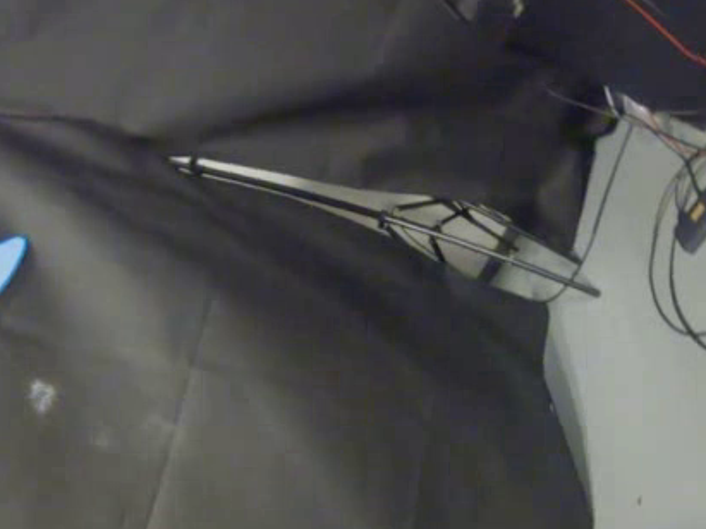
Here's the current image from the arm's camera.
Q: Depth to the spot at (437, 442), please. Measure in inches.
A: Maybe 36.6in.
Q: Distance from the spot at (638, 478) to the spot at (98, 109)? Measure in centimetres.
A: The distance is about 143.3cm.
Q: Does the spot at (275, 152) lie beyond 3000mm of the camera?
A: no
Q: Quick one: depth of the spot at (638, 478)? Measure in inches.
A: It's about 30.5in away.
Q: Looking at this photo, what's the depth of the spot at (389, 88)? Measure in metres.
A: Approximately 1.187m.
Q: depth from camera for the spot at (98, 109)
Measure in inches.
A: Depth: 48.2in.
